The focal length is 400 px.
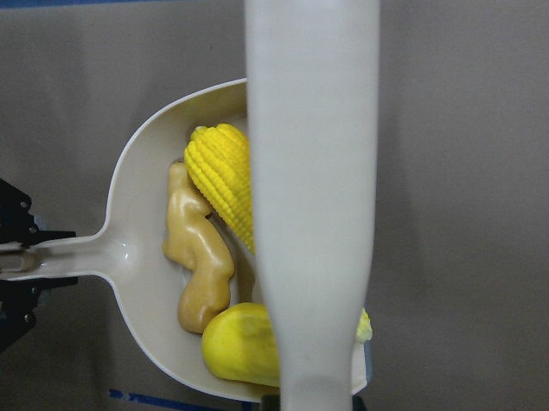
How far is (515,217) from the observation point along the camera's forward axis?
30.5cm

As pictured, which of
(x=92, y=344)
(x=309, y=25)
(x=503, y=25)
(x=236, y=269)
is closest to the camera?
(x=309, y=25)

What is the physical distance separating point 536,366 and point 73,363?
1.480 feet

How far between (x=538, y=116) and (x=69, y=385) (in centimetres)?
52.1

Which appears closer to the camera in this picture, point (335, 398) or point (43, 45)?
point (335, 398)

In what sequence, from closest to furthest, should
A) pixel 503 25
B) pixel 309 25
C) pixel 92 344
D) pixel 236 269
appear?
pixel 309 25, pixel 503 25, pixel 236 269, pixel 92 344

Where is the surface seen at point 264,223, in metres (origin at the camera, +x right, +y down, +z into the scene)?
(-0.003, 0.005, 0.109)

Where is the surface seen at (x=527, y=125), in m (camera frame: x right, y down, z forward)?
(0.185, -0.058, 0.290)

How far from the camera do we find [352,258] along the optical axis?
0.108 m

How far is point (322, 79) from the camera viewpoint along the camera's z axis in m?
0.099

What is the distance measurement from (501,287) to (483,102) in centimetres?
14.7

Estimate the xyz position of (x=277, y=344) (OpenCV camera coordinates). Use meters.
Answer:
(0.001, 0.042, 0.120)

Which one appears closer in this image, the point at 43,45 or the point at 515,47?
the point at 515,47

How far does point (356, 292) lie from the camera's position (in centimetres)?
11.0

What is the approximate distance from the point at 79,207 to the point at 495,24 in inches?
15.31

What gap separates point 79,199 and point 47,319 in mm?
147

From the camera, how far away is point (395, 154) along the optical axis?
31.5cm

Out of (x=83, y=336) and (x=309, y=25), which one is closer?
(x=309, y=25)

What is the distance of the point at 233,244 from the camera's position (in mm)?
353

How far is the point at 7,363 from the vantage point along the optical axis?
461 mm

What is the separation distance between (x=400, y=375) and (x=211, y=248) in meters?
0.201

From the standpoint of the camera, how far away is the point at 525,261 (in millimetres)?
310

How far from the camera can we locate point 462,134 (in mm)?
301
